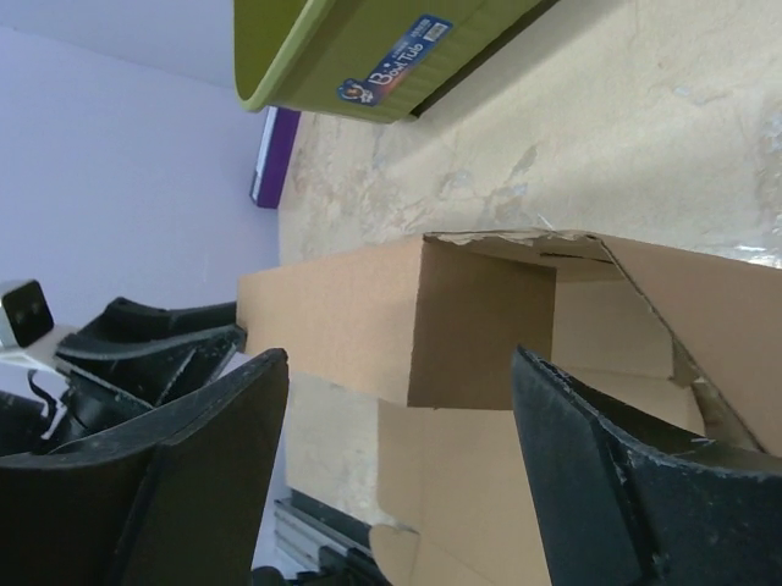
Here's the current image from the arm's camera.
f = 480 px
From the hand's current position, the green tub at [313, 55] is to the left.
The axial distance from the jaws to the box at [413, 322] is 0.6 in.
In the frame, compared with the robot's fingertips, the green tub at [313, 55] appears higher.
